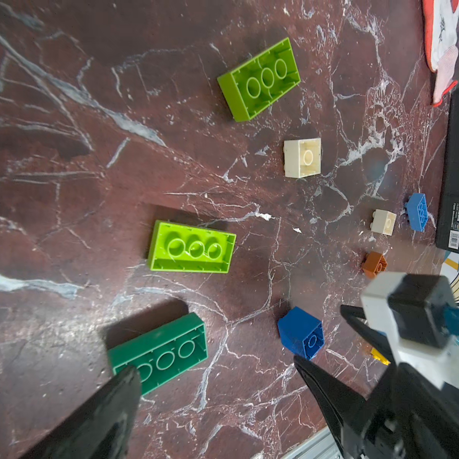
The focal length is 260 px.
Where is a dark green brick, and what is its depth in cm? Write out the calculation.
Position in the image: (157, 353)
Endpoints: (150, 331), (172, 378)
Apparent size = sqrt((172 - 150)**2 + (378 - 331)**2) = 52 px
Physical size ~ 3.7 cm
Depth = focal length * physical size / apparent size = 260 * 3.7 / 52 = 18.5 cm
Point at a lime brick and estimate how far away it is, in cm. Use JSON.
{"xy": [192, 248], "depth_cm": 19.9}
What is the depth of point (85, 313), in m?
0.166
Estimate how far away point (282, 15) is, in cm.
22.0
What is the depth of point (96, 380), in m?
0.178
